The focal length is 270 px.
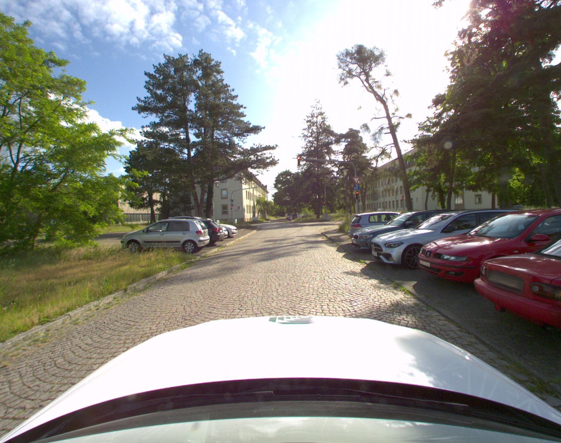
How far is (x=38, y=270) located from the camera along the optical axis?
830 cm

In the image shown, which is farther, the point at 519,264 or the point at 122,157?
the point at 122,157

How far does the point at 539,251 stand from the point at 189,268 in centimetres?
821

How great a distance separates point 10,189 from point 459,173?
130 feet

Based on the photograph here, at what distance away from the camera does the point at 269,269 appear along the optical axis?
7540 millimetres

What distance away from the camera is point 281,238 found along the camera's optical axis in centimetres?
1685

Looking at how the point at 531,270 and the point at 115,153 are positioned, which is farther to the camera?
the point at 115,153

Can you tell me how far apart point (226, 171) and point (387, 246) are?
90.5ft

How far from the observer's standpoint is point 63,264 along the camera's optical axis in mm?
9422

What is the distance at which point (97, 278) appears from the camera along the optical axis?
657 cm

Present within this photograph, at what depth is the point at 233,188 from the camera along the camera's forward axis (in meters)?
61.2

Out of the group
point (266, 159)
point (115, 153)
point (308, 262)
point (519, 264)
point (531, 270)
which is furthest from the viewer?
point (266, 159)

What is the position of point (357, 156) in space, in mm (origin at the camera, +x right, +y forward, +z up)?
(15145, 52961, 12648)

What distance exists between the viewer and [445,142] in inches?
485

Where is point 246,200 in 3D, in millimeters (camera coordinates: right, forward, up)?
(-8177, 65115, 5082)

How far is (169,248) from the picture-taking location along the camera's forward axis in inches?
394

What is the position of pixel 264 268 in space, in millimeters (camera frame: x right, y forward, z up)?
(-452, 7631, -1287)

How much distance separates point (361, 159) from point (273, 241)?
1515 inches

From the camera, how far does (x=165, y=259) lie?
9.15 m

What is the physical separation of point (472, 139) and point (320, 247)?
823cm

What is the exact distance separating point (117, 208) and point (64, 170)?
2470 millimetres

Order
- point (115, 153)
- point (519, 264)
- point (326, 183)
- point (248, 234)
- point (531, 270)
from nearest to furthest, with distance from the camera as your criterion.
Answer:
point (531, 270), point (519, 264), point (115, 153), point (248, 234), point (326, 183)

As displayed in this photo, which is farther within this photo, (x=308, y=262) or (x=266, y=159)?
(x=266, y=159)
